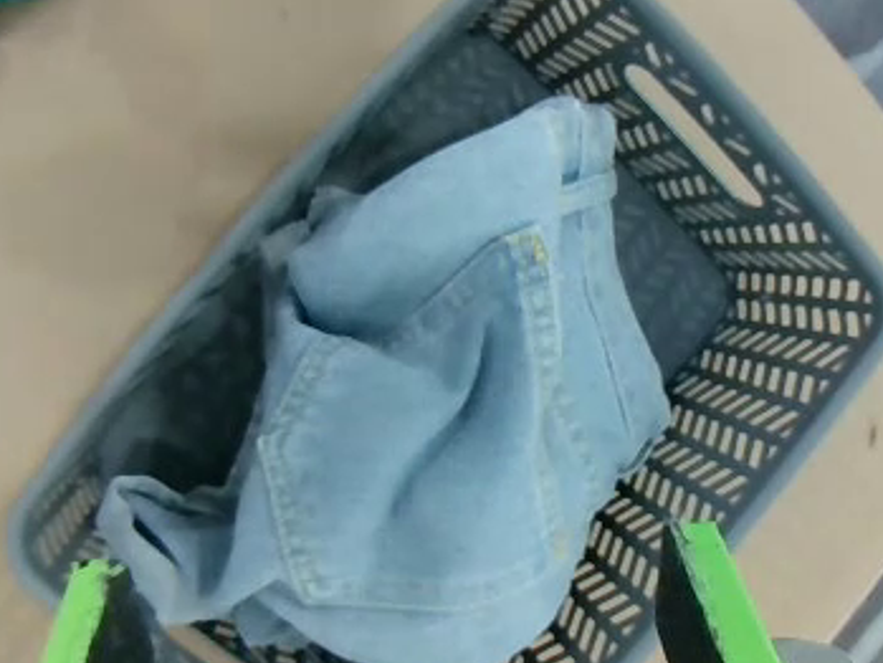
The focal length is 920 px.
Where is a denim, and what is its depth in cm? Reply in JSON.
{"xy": [464, 390], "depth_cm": 30.7}
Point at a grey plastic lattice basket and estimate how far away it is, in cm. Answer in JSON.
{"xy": [762, 302], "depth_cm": 44.3}
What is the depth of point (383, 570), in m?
0.304
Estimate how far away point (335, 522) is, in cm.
29.7
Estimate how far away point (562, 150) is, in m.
0.328
